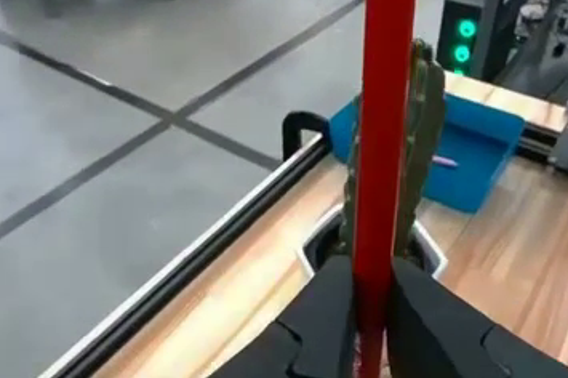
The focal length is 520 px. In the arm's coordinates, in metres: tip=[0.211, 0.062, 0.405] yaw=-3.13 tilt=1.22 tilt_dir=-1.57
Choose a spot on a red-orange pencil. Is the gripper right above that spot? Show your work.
Red-orange pencil: pixel (388, 77)
Where the gripper would land: (377, 284)
Error right in the picture ≈ -0.002 m
Error up in the picture ≈ 0.002 m
Picture right, in the arm's axes = (cos(yaw), sin(yaw)) = (cos(-3.13), sin(-3.13)) = (-1.000, -0.012)
Picture up, in the arm's axes = (-sin(yaw), cos(yaw)) = (0.012, -1.000)
Move = error right * picture right + error up * picture up = -0.002 * (-1.000, -0.012) + 0.002 * (0.012, -1.000) = (0.002, -0.002) m
Goal = tip + move = (0.211, 0.062) + (0.002, -0.002) = (0.213, 0.060) m
Length of the move = sqrt(0.002^2 + (-0.002)^2) = 0.003 m
Lined up (within 0.02 m)? 0.003 < 0.02, so yes
